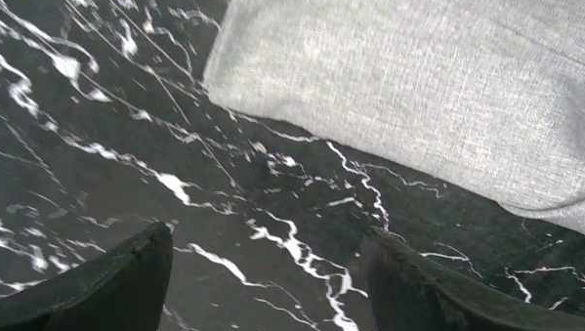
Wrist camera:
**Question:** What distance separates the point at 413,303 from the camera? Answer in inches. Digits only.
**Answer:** 3.8

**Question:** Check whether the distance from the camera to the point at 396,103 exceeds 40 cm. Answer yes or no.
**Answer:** No.

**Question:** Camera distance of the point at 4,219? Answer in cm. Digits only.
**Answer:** 31.8

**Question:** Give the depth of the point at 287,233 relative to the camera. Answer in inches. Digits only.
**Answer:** 11.8

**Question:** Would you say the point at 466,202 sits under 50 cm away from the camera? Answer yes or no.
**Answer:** Yes.

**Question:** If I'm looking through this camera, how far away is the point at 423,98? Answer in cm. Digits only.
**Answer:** 25.4

